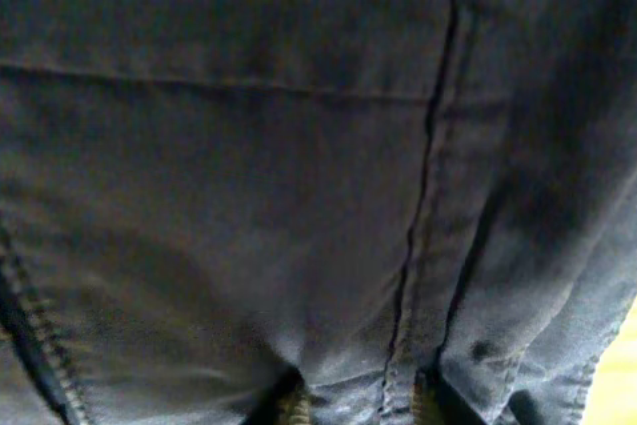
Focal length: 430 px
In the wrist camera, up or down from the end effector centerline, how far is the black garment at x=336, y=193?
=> up: 0.047 m
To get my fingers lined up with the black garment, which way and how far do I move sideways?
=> left: 0.003 m
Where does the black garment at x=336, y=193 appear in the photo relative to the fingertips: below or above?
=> above
